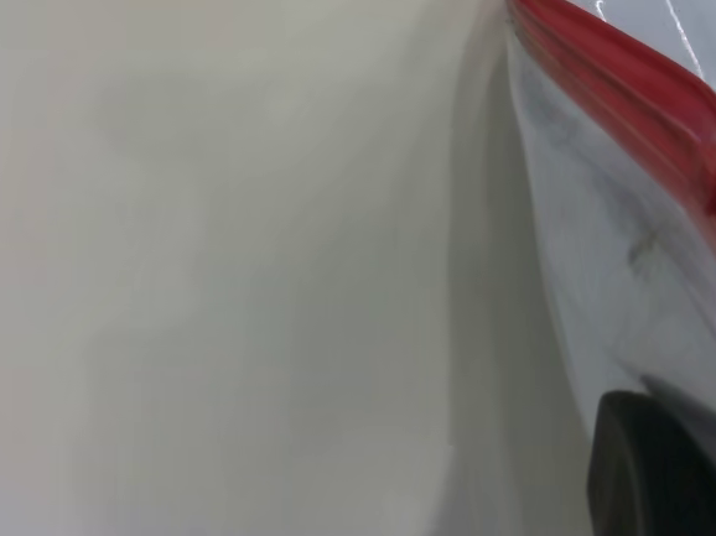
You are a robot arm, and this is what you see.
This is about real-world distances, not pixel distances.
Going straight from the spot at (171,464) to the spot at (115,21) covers 164 millimeters.
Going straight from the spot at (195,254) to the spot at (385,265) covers 62 millimeters.
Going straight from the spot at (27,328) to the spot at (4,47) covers 108 millimeters.
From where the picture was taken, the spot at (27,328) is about 240 millimeters away.
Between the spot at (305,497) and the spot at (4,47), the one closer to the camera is the spot at (305,497).
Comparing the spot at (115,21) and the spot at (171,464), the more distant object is the spot at (115,21).
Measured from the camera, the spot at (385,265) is 248 millimeters away.
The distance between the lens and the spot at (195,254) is 250 millimeters.
